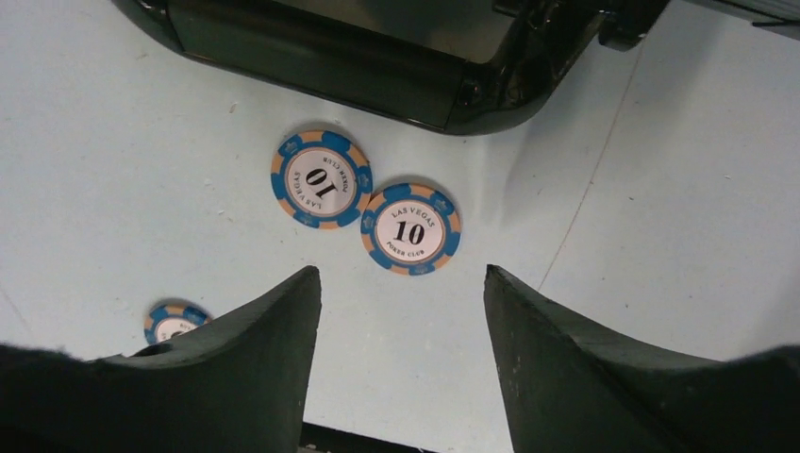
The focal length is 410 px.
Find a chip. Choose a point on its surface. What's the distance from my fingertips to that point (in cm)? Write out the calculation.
Where the fingertips would meet: pixel (401, 275), depth ≈ 14.9 cm
Chip: pixel (409, 221), depth ≈ 16.2 cm
Forward = object depth − fingertip depth = 16.2 − 14.9 = 1.3 cm
Right of the fingertips ≈ 0.3 cm
Down from the fingertips ≈ -2.0 cm
Distance = √(forward² + right² + down²) = √(1.3² + 0.3² + (-2.0)²) = 2.4 cm
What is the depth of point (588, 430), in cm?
6.8
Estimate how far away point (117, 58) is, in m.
0.147
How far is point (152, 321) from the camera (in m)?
0.197
